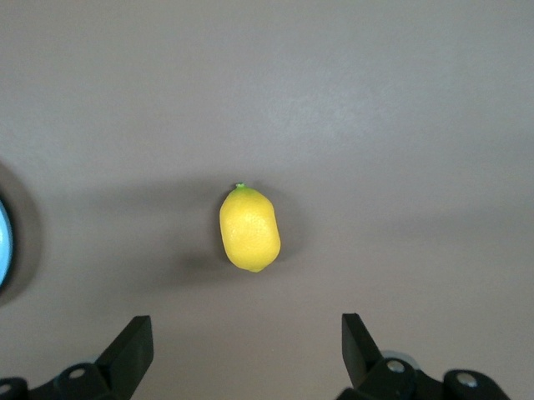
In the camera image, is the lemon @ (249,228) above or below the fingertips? Above.
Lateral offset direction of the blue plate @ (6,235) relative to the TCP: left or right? Left.
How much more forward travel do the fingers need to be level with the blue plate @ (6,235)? 18.5 cm.
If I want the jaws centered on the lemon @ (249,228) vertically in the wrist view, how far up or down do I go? 1.7 cm up.
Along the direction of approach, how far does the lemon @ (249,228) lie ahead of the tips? 14.7 cm.
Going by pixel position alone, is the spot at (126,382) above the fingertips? No.
